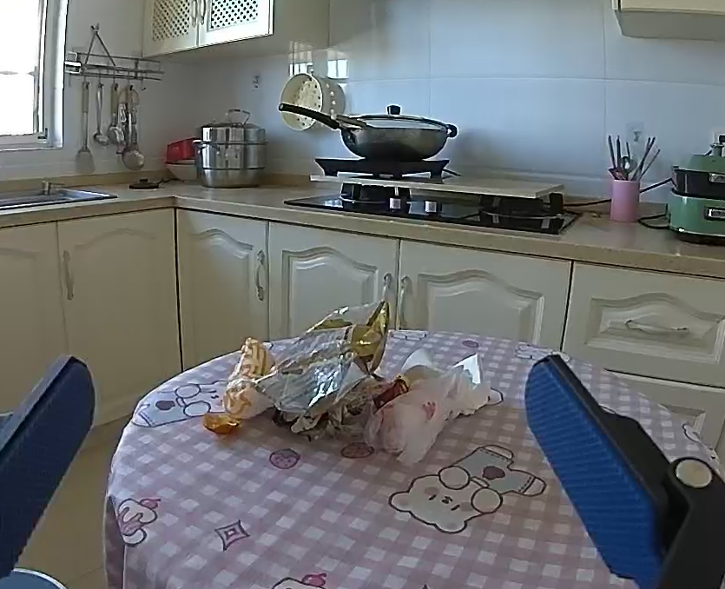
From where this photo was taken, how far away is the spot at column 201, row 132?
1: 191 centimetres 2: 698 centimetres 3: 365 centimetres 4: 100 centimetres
1
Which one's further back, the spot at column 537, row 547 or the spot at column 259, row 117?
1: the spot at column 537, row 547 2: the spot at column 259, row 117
2
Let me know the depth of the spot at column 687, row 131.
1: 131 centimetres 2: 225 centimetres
1
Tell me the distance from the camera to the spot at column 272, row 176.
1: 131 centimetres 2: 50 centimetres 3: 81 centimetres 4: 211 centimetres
4
